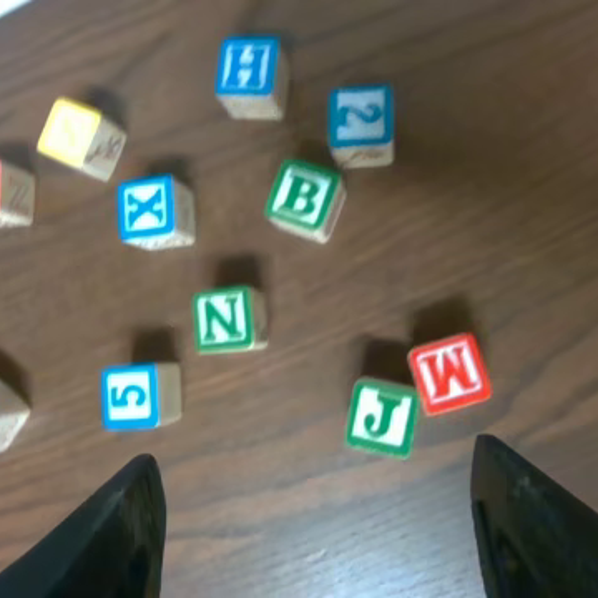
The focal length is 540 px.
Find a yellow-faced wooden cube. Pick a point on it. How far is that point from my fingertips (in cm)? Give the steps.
Where the fingertips would meet: at (300, 494), depth ~ 9.5 cm
Yellow-faced wooden cube: at (83, 140), depth ~ 28.8 cm
Ahead = object depth - fingertip depth = 28.8 - 9.5 = 19.3 cm
Right of the fingertips ~ -11.7 cm
Down from the fingertips ~ -11.9 cm
Total distance = sqrt(ahead**2 + right**2 + down**2) = sqrt(19.3**2 + (-11.7)**2 + (-11.9)**2) = 25.5 cm
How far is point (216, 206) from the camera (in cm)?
30.3
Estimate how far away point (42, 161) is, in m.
0.326
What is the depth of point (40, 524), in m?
0.306
